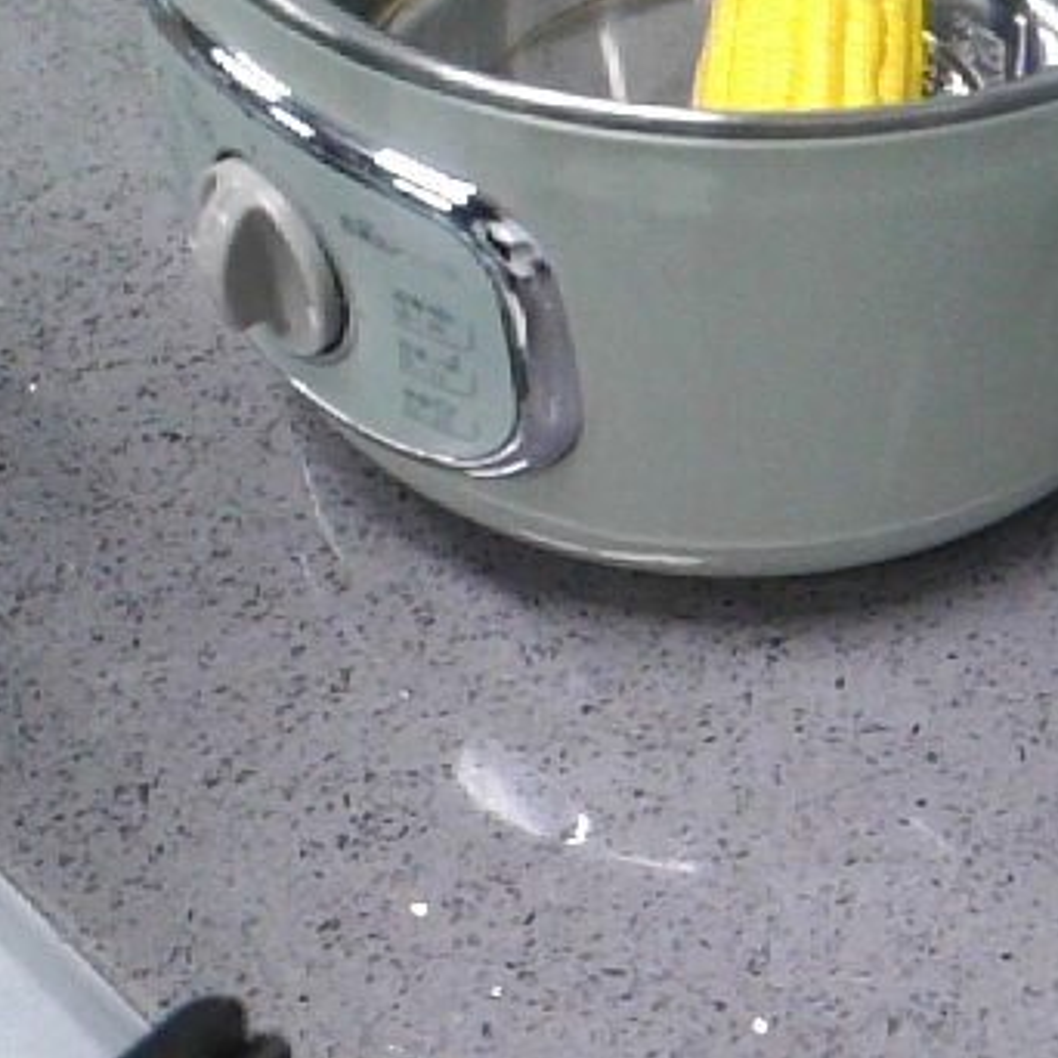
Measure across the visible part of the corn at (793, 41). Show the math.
Actual size ≈ 4.7 cm
Edges: (706, 41), (923, 41)
Size in the image = 923 − 706 = 217 px
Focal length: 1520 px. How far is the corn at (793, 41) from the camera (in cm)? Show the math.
Depth = focal length × actual size / size in the image = 1520 × 4.7 / 217 = 32.9 cm
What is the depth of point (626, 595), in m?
0.36
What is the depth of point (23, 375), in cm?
39.3
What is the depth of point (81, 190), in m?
0.43
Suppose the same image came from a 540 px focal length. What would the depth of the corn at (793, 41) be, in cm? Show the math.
Depth = focal length × actual size / size in the image = 540 × 4.7 / 217 = 11.7 cm
